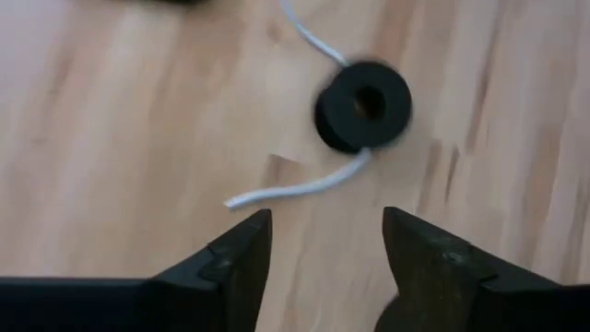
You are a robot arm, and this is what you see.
[INFO] depth reading for the disc seen at (361, 106): 9 inches
[INFO] d(the surface at (487, 192), the disc seen at (361, 106)): 6 inches
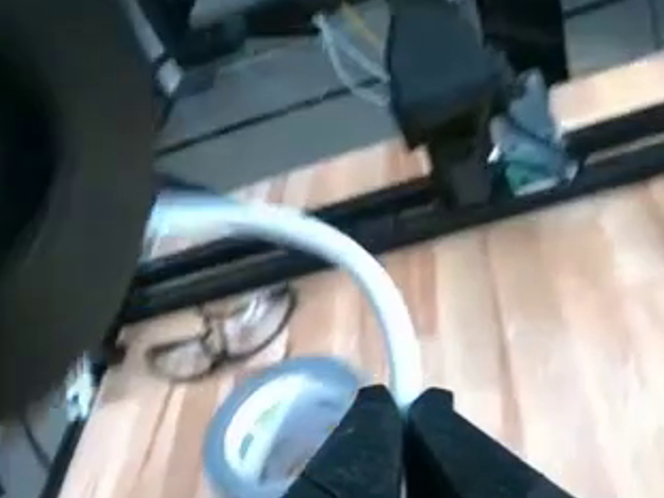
[INFO] depth reading for the surface at (457, 251): 23 inches
[INFO] d(the surface at (457, 251), the surface at (338, 133)): 77 inches
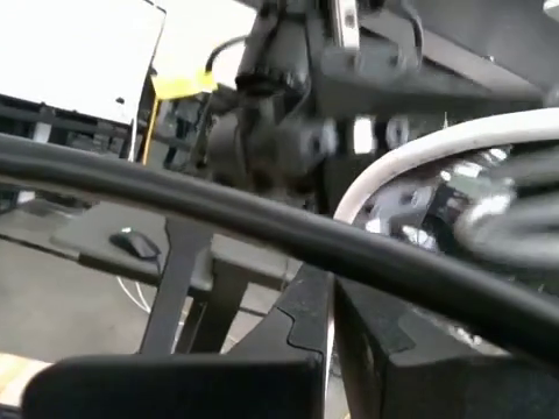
[INFO] depth reading for the surface at (271, 125): 7 inches
[INFO] d(the surface at (68, 72), the surface at (335, 149)): 108 inches
